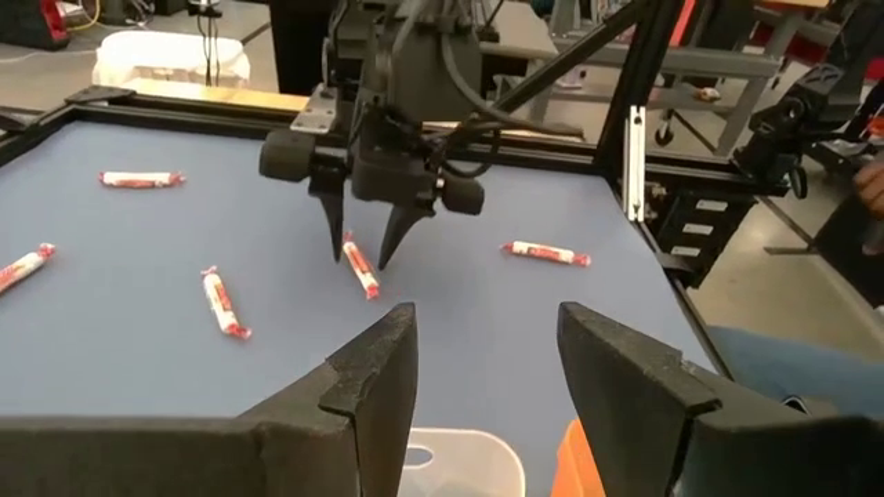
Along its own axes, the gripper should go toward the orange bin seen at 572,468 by 5.4 cm right and 12.5 cm down.
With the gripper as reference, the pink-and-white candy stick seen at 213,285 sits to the left.
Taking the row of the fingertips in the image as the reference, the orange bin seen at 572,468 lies below it.
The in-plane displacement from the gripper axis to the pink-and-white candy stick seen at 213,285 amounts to 20.3 cm left and 9.5 cm down.
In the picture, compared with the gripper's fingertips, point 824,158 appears higher.
